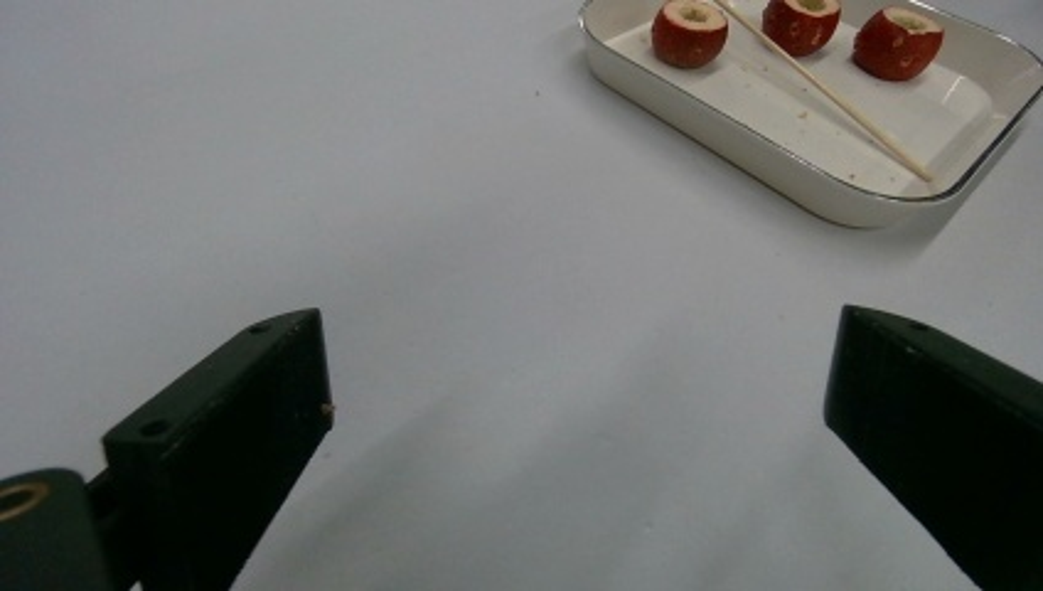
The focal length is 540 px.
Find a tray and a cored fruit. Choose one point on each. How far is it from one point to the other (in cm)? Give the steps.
Tray: pixel (972, 104), depth ≈ 22.2 cm
Cored fruit: pixel (899, 38), depth ≈ 21.5 cm
Offset in the image plane ≈ 4.3 cm
Depth offset = 22.2 − 21.5 = 0.7 cm
Total distance = √(offset in the image plane² + depth offset²) = √(4.3² + 0.7²) = 4.4 cm
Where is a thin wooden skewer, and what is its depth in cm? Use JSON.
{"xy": [835, 97], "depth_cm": 21.4}
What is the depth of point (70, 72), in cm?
19.8
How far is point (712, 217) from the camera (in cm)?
17.3
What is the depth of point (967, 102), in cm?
22.4
